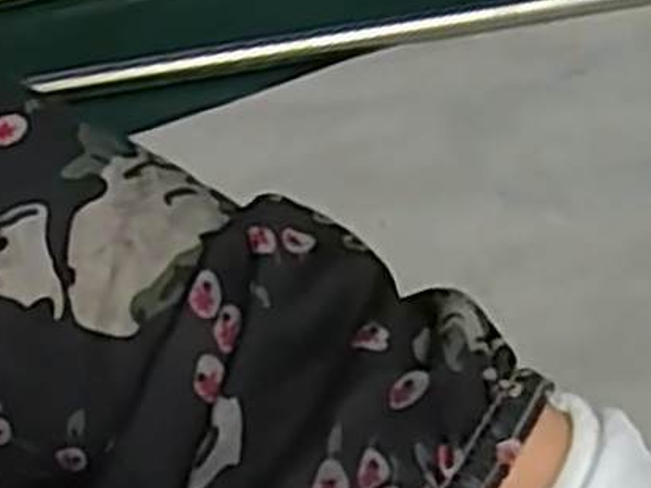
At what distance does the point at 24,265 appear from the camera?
225 mm

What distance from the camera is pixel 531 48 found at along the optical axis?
1.178 ft

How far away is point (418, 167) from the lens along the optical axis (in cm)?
33.7

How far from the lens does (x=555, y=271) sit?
316 mm

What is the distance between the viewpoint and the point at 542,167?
0.334 m

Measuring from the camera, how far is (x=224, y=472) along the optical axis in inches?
8.58

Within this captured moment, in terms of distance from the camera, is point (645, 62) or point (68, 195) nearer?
point (68, 195)

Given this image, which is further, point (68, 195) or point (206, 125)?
point (206, 125)

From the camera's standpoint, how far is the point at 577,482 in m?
0.224

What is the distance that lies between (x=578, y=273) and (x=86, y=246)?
5.60 inches

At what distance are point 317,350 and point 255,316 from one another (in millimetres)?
13

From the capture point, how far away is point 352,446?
208mm

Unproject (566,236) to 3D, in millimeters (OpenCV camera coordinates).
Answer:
(64, -2, 322)

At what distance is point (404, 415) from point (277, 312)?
3.1 cm

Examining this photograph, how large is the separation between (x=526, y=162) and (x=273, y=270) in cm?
12.6

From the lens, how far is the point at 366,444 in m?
0.210

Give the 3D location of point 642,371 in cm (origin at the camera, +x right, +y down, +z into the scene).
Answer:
(7.9, 3.2, 30.1)

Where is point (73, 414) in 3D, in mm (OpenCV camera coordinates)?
(-47, 32, 228)

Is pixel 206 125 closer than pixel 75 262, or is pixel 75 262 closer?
pixel 75 262

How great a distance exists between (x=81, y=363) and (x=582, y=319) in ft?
0.454
